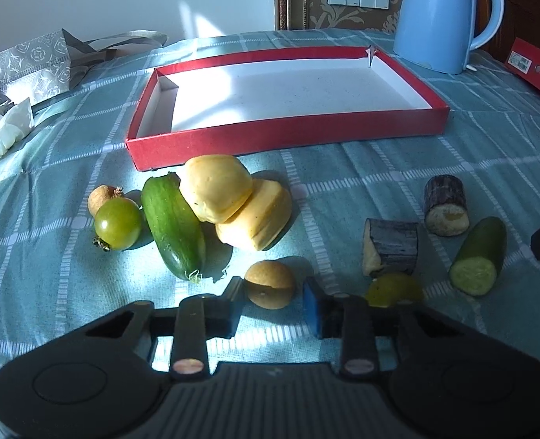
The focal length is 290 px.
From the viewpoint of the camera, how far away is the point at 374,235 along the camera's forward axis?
15.3 cm

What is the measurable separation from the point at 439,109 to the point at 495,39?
750mm

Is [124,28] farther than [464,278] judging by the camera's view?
Yes

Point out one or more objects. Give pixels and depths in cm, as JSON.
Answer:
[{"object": "yellow-green tomato", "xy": [394, 294], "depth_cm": 13.5}, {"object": "small brown fruit", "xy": [270, 284], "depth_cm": 14.2}, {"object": "red tray", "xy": [284, 135], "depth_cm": 23.8}, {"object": "whole cucumber", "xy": [174, 225], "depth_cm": 16.6}, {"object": "checked tablecloth", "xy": [362, 167], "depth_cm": 23.5}]

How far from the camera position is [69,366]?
0.051 m

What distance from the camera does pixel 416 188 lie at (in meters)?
0.220

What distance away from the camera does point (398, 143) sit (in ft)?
0.849

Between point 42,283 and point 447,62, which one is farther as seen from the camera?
point 447,62

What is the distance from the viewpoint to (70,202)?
0.214 m

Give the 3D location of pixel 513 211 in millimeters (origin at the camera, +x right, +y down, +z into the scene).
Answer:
(225, -6, 202)

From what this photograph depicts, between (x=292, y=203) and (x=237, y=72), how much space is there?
238 mm

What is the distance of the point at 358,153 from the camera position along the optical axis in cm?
24.7

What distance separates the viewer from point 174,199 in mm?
176

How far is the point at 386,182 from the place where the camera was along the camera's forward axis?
0.224m

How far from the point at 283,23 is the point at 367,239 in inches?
24.45

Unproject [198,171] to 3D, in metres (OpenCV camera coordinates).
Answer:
(-0.043, -0.029, 0.171)

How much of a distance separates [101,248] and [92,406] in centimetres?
16.7

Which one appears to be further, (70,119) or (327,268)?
(70,119)
